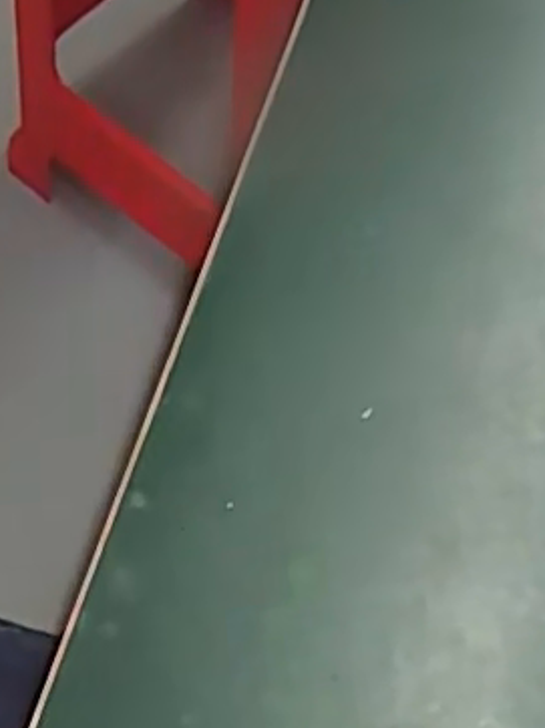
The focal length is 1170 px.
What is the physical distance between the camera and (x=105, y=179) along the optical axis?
46.86 inches

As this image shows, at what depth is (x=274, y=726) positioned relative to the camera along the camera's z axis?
0.815 feet

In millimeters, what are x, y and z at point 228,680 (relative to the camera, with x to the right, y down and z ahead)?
(-10, 70, 251)

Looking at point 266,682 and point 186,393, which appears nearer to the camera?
point 266,682

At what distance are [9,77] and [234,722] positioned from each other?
106.9 centimetres

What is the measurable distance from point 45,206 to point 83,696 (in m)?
1.034

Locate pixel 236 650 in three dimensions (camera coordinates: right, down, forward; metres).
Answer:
(-0.008, 0.064, 0.255)

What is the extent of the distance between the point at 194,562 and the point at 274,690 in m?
0.034

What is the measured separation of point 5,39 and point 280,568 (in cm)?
105.4

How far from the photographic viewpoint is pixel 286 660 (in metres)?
0.255

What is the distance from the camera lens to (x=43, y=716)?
245 mm

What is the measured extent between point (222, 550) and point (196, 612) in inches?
0.64

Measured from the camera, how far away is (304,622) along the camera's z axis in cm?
26.1

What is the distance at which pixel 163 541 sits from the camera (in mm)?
265

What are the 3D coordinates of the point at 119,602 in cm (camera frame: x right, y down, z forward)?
(-3.5, 5.4, 25.9)

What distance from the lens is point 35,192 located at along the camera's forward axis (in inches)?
48.89

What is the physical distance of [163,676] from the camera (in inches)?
9.86

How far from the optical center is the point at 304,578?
26.8 cm
